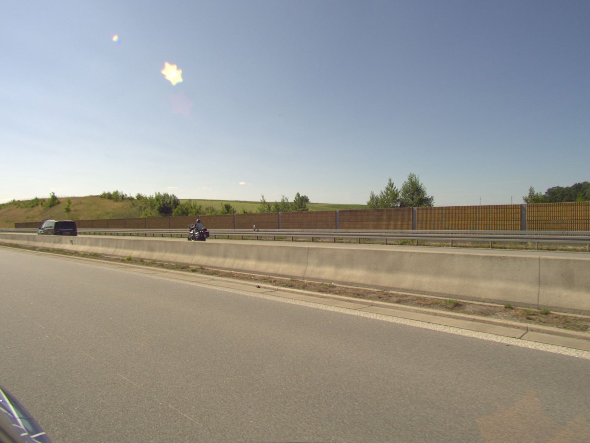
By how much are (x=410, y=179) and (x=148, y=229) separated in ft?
109

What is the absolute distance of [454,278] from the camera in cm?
680

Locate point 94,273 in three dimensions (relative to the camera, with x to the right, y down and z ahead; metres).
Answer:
(-6.17, 1.57, 11.45)

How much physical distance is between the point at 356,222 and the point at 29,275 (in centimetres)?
1928

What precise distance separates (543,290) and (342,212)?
21.0 meters

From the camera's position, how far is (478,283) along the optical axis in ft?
21.4

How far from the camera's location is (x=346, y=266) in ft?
27.7

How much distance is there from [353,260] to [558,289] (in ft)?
12.5

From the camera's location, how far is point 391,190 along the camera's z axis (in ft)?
97.6

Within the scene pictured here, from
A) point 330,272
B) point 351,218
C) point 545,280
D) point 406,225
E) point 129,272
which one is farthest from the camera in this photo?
point 351,218

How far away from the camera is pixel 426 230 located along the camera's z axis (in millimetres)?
22616

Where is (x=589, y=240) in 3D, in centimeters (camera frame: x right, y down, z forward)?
(1292, 83, 1599)

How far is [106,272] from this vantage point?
39.2 feet

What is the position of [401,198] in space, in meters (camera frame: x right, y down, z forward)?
(8.36, -1.72, 28.68)

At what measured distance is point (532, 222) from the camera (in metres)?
18.8

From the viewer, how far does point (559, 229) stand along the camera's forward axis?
18.1 metres

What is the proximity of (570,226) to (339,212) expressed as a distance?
44.8 ft

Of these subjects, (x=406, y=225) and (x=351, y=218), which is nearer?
(x=406, y=225)

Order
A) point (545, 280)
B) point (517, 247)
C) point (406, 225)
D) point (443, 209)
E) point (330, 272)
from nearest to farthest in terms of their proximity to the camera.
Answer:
1. point (545, 280)
2. point (330, 272)
3. point (517, 247)
4. point (443, 209)
5. point (406, 225)

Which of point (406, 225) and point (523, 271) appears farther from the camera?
point (406, 225)

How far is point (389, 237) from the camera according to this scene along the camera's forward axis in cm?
2221

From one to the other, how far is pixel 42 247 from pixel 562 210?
30.3 meters

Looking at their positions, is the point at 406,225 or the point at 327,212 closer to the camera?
the point at 406,225
